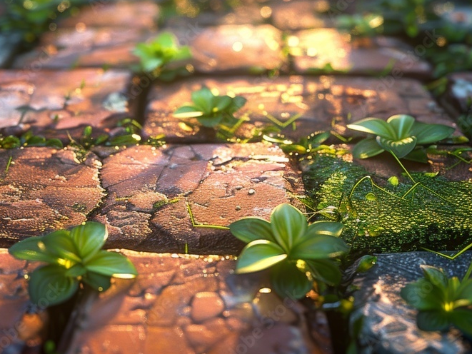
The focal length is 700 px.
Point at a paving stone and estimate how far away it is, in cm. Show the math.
Location: (293, 103)
Endpoints: (146, 111), (433, 100)
Size in the image = sqrt((433 - 146)**2 + (111 - 100)**2) = 287 px
True size ~ 20.4 cm
Depth = focal length * true size / size in the image = 700 * 20.4 / 287 = 49.8 cm
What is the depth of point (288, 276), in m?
0.332
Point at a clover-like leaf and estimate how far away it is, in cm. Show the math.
Location: (259, 256)
Endpoints: (236, 265), (282, 249)
Size in the image = sqrt((282 - 236)**2 + (265 - 249)**2) = 49 px
True size ~ 2.3 cm
Depth = focal length * true size / size in the image = 700 * 2.3 / 49 = 32.9 cm
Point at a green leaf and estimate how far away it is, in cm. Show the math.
Location: (319, 248)
Endpoints: (290, 251), (347, 245)
Size in the image = sqrt((347 - 290)**2 + (251 - 245)**2) = 57 px
True size ~ 2.7 cm
Depth = focal length * true size / size in the image = 700 * 2.7 / 57 = 33.2 cm
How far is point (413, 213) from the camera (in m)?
0.376
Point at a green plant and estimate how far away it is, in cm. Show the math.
Location: (71, 263)
Endpoints: (15, 257), (128, 258)
Size in the image = sqrt((128 - 15)**2 + (258 - 257)**2) = 113 px
True size ~ 5.4 cm
Depth = focal length * true size / size in the image = 700 * 5.4 / 113 = 33.5 cm
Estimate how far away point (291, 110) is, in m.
0.484
